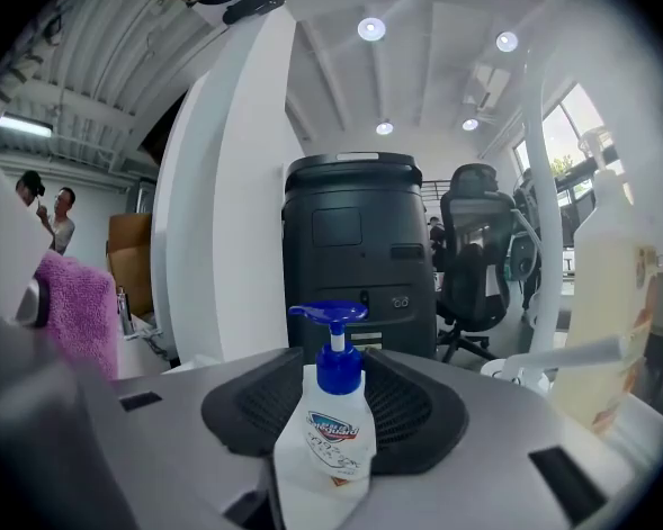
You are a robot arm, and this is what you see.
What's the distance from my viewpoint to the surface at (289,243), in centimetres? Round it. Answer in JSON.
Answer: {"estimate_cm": 56}
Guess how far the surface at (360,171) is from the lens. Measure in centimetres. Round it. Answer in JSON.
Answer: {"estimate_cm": 50}
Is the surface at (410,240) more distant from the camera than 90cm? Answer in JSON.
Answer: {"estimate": false}
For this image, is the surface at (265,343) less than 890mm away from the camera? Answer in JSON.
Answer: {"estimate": true}
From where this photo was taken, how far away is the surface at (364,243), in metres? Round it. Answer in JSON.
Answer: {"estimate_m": 0.52}
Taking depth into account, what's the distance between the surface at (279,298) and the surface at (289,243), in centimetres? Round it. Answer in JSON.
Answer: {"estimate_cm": 19}
